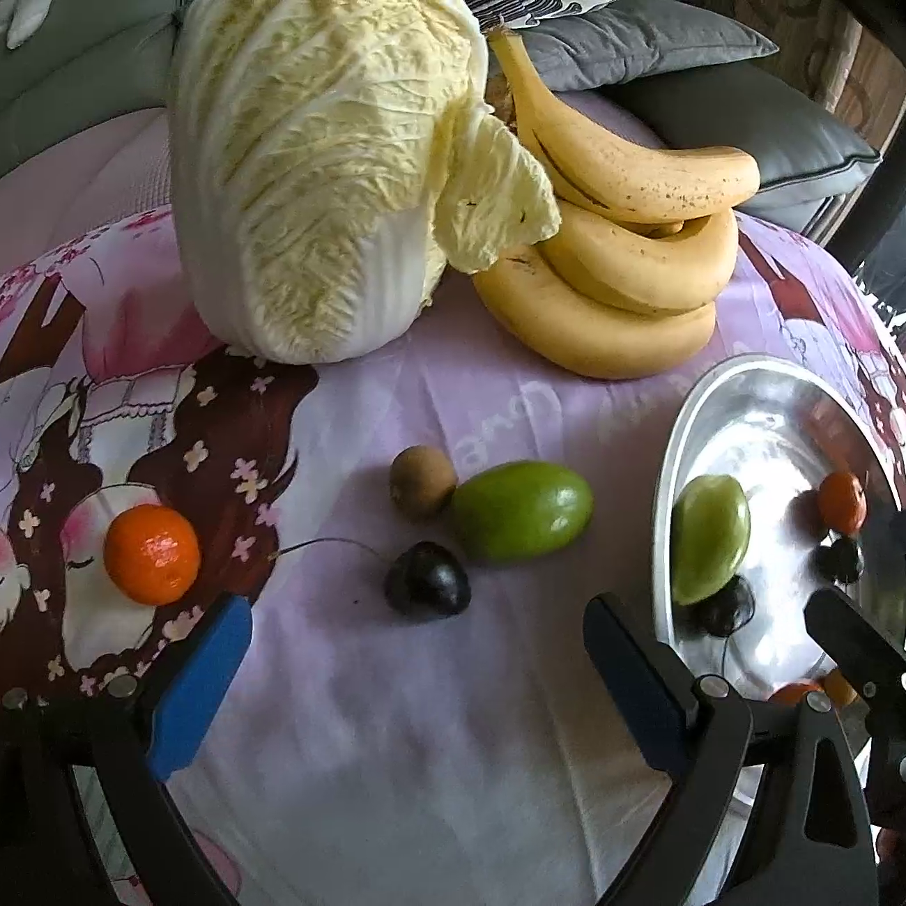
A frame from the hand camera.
Q1. Regardless of apparent size in the photo, which is smaller, the dark fruit at 426,577 or the green fruit at 519,511?
A1. The dark fruit

Q2. Camera directions only: what left/right, up/down and forward/back move takes the steel bowl at 759,419 to the tangerine at 151,548? I need it in millimetres.
A2. Left: 293 mm / down: 59 mm / back: 48 mm

Q3. Which horizontal direction does the dark fruit at 426,577 take toward the steel bowl at 759,419 in this image, right or left?
A3. Right

Q4. Toward which side of the frame must the tangerine be moved to get to the green fruit at 519,511? Say left or right.
A4. Right

